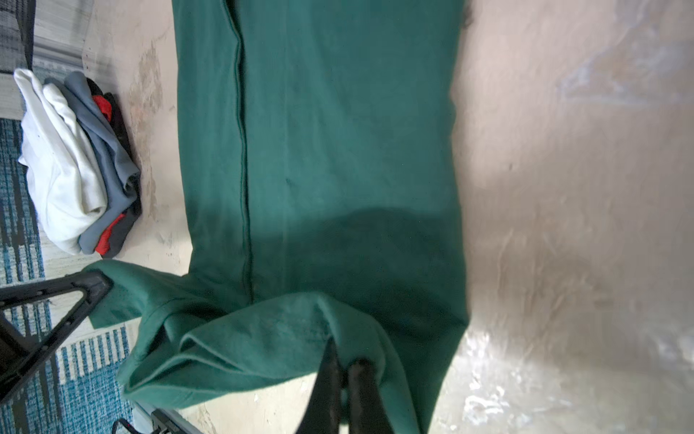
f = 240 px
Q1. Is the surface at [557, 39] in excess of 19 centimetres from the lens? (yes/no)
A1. no

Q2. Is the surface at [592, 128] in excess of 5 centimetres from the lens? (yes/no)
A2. yes

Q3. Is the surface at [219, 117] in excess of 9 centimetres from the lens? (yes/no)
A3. yes

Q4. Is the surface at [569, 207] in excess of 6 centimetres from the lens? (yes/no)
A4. yes

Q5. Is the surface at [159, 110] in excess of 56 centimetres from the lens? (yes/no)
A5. no

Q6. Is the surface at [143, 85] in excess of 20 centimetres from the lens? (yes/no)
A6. yes

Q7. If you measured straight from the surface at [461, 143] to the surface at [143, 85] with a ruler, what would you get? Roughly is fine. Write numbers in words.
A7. forty-three centimetres

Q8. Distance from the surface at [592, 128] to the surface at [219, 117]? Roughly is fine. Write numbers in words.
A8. twenty-four centimetres

